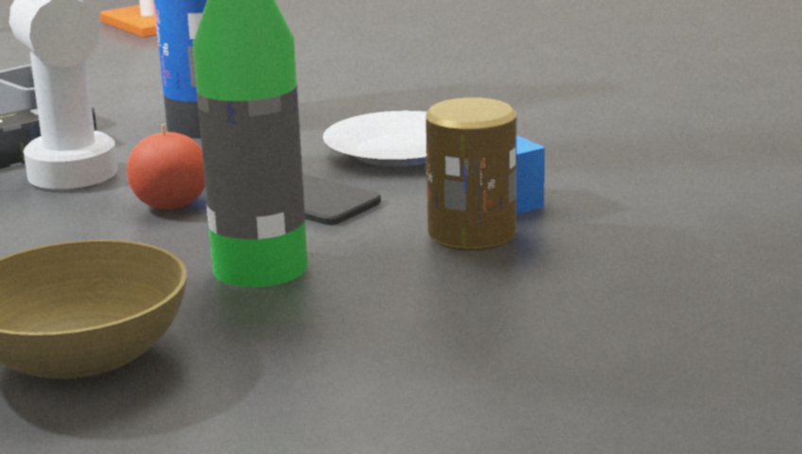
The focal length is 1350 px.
Determine whether the plate at pixel x=381, y=138 or the can at pixel x=471, y=173 is closer to the camera. Answer in a sentence.
That would be the can.

How far are the spot at x=53, y=134 and the plate at pixel x=381, y=138 from each other, in mm? Answer in a sentence.
I'd say 323 mm.

Which one is closer up, the spot at x=623, y=440 or the bowl at pixel x=85, y=301? Tell me briefly.
Looks like the spot at x=623, y=440.

The spot at x=53, y=134 vs the spot at x=282, y=97: is the first one nearer the camera? Return a boolean.
False

which is deeper the spot at x=171, y=267 or the spot at x=17, y=6
Answer in a sentence.
The spot at x=17, y=6 is further.

